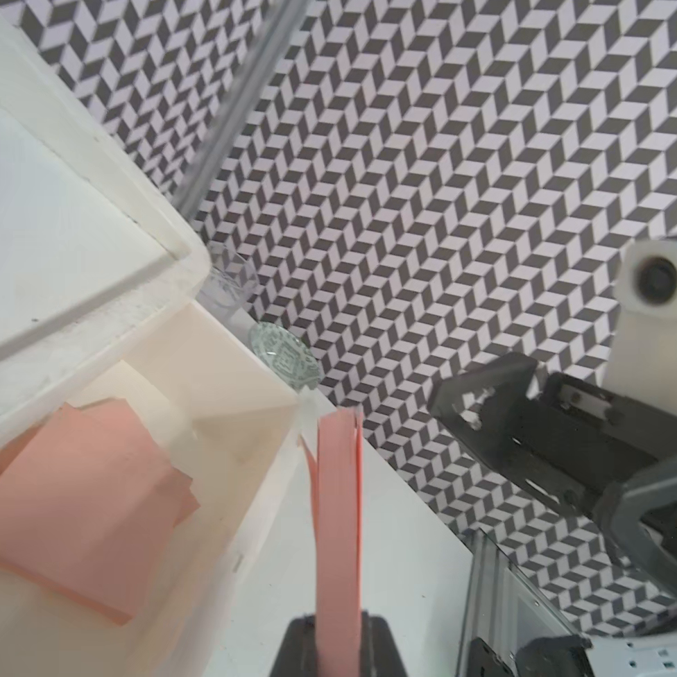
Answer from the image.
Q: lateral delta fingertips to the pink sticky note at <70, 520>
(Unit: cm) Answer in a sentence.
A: The side offset from the fingertips to the pink sticky note at <70, 520> works out to 11.5 centimetres left.
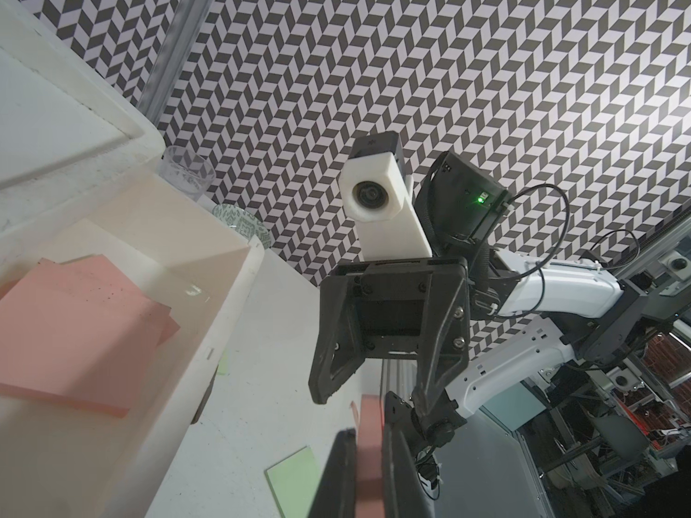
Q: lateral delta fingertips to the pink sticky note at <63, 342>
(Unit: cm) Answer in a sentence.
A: The side offset from the fingertips to the pink sticky note at <63, 342> works out to 17.0 centimetres left.
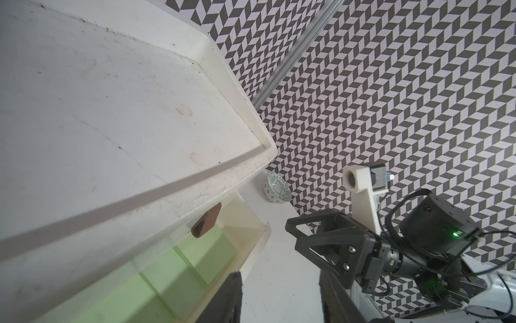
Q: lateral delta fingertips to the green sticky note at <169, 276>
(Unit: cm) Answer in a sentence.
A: The side offset from the fingertips to the green sticky note at <169, 276> works out to 12.8 centimetres left.
